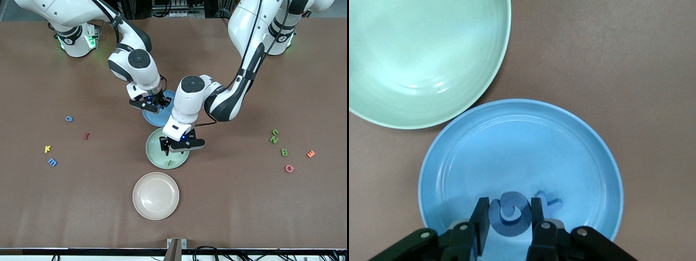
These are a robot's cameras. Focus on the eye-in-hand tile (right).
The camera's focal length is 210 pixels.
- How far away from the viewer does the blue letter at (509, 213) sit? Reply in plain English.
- In camera coordinates, the blue letter at (509, 213) has a depth of 148 mm.
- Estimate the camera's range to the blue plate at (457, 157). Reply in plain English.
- The camera's distance to the blue plate at (457, 157) comes out to 224 mm.
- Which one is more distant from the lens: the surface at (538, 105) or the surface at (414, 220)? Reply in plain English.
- Comparing the surface at (414, 220) and the surface at (538, 105), the more distant object is the surface at (414, 220).
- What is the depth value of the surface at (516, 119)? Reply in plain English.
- The scene depth at the surface at (516, 119) is 210 mm.
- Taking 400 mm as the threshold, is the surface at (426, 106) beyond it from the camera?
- No.
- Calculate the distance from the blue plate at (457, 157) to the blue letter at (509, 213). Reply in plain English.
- distance from the blue plate at (457, 157) to the blue letter at (509, 213) is roughly 101 mm
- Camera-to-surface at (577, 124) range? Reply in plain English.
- The surface at (577, 124) lies at roughly 193 mm from the camera.
